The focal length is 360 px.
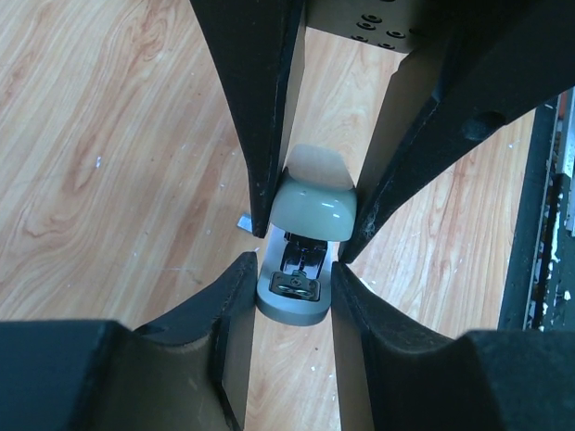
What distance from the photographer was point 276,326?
274mm

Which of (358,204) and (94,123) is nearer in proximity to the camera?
(358,204)

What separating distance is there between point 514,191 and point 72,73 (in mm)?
402

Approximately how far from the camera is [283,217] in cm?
11.7

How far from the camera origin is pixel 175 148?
0.981 feet

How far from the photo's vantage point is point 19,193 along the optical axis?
10.80 inches

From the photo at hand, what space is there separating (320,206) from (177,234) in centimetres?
19.5

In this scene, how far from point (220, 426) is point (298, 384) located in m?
0.202

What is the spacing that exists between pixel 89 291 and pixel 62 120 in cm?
13.9

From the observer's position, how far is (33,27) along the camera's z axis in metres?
0.310

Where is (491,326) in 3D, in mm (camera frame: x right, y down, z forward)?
(170, 93, 295)

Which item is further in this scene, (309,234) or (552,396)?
(309,234)

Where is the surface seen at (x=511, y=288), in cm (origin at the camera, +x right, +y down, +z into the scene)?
(20.1, 6.6, 31.6)

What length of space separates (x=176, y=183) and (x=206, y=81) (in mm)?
97

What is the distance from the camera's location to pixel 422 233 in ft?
1.010

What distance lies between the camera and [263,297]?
0.133 metres

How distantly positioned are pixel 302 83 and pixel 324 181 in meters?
0.236

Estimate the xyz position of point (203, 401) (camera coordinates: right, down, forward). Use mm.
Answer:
(-15, 34, 65)

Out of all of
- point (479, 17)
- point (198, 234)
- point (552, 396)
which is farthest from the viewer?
point (198, 234)

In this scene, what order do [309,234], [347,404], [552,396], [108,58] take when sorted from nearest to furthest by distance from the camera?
1. [552,396]
2. [347,404]
3. [309,234]
4. [108,58]

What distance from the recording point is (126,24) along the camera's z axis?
0.322m

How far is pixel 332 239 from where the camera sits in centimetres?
11.6

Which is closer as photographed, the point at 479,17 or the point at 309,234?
the point at 479,17
